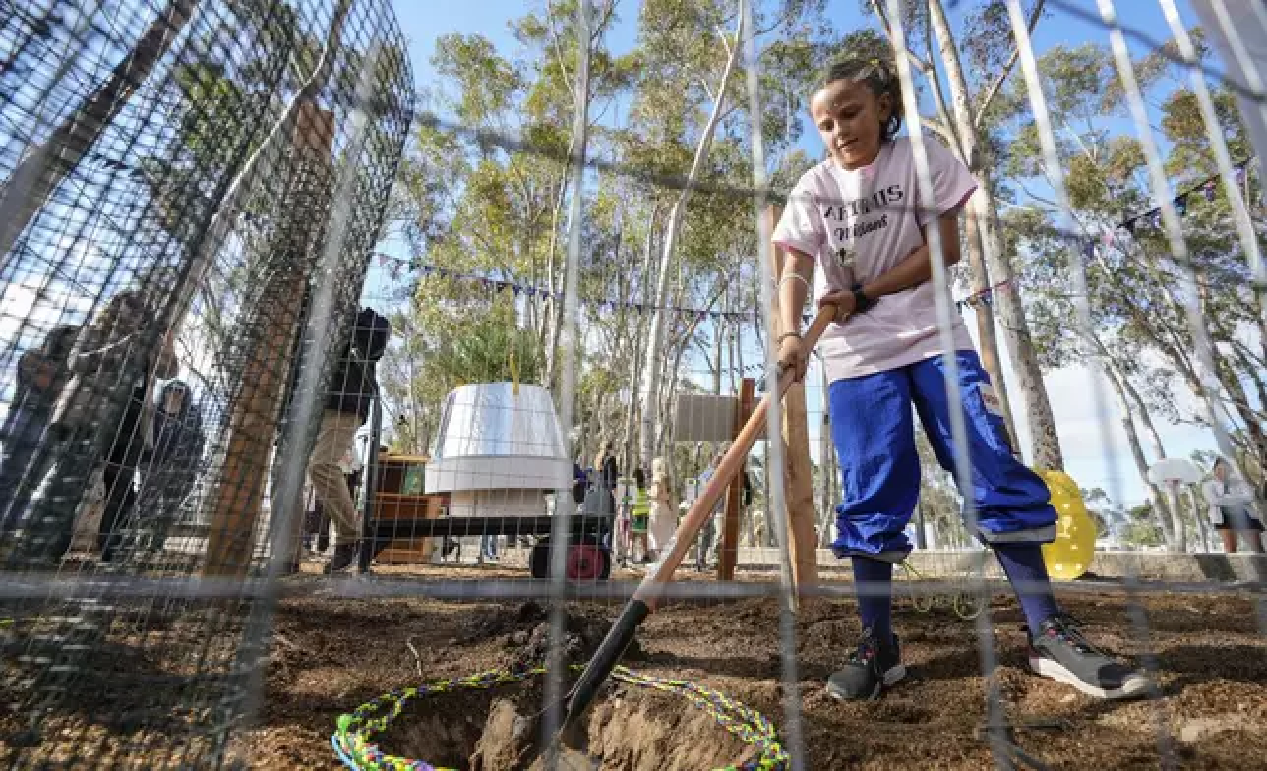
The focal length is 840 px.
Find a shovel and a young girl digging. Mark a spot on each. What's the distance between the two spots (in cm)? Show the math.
Shovel: pixel (681, 545), depth ≈ 167.7 cm
Young girl digging: pixel (909, 372), depth ≈ 201.4 cm
Difference across the image ≈ 66.4 cm
Depth difference = 201.4 − 167.7 = 33.7 cm
Straight-line distance = √(difference across the image² + depth difference²) = √(66.4² + 33.7²) = 74.5 cm
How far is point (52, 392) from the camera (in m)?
1.509
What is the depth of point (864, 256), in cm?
211.4
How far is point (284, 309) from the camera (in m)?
1.973
